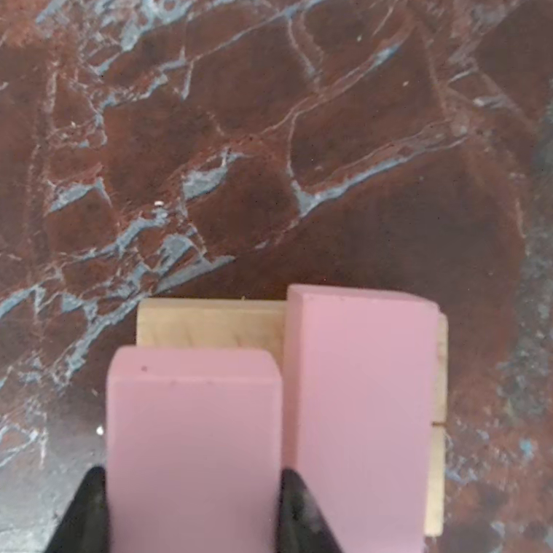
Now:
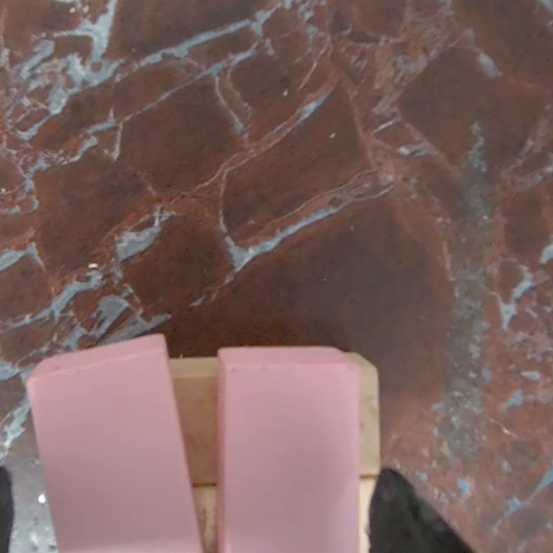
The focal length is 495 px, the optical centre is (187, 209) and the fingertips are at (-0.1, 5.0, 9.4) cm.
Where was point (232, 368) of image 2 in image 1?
[309, 297]
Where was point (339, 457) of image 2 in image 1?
[414, 396]
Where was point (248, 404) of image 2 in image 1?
[325, 335]
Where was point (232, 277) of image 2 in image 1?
[297, 221]
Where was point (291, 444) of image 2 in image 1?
[366, 380]
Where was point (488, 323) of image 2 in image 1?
out of view
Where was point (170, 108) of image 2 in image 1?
[241, 48]
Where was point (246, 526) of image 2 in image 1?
[318, 458]
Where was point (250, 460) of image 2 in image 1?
[325, 393]
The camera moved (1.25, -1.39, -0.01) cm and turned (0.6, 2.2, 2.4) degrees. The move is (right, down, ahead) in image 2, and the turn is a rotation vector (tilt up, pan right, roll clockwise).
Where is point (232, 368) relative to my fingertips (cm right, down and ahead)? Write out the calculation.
Same point in image 1: (309, 297)
Lens distortion: small
With the camera's turn undone = (309, 297) rotated by (-0.6, -2.2, -2.4) degrees = (293, 297)
Shift in y = 297 - 368 = -71 px
Pixels from centre = 297 - 209 = 88 px
Depth = (focal length · move down - pixels from centre · move ahead) / shift = (495 · (-1.39) - 88 · (-0.01)) / (-71) = (-688.05 - (-0.88)) / (-71) = -687.17 / (-71) = 9.7 cm
Right of the camera ≈ 0.9 cm
Down from the camera ≈ 2.9 cm
Offset = (right, down, depth) - fingertips = (0.9, 2.9, 9.7) - (-0.1, 5.0, 9.4) = (1.0, -2.1, 0.3) cm
Between the fingers? maybe
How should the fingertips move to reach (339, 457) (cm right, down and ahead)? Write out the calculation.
Same point in image 1: (414, 396)
Lens distortion: small
With the camera's turn undone = (414, 396) rotated by (-0.6, -2.2, -2.4) degrees = (400, 390)
Shift in y = 390 - 457 = -67 px
Pixels from centre = 390 - 209 = 181 px
Depth = (focal length · move down - pixels from centre · move ahead) / shift = (495 · (-1.39) - 181 · (-0.01)) / (-67) = (-688.05 - (-1.81)) / (-67) = -686.24 / (-67) = 10.2 cm
Right of the camera ≈ 3.2 cm
Down from the camera ≈ 4.8 cm
Offset = (right, down, depth) - fingertips = (3.2, 4.8, 10.2) - (-0.1, 5.0, 9.4) = (3.3, -0.2, 0.8) cm
Between the fingers? maybe
